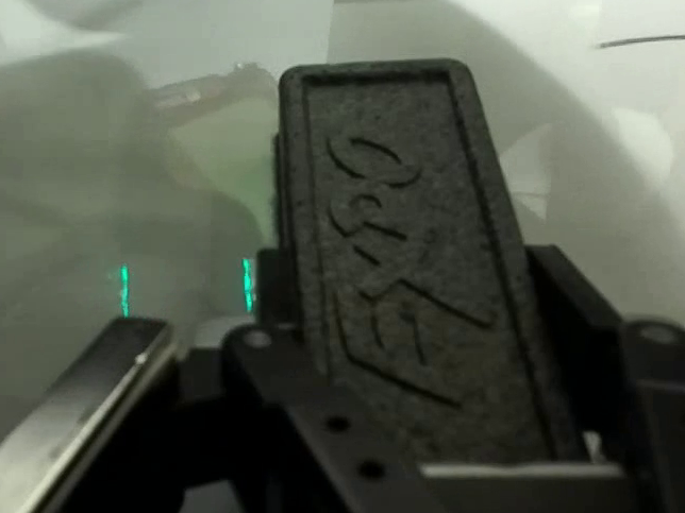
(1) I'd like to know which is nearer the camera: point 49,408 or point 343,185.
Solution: point 49,408
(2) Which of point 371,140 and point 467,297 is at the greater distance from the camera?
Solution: point 371,140
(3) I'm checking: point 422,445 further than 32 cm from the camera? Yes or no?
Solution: no
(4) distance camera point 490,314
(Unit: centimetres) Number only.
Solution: 15.1
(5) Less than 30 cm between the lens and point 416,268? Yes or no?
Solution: yes
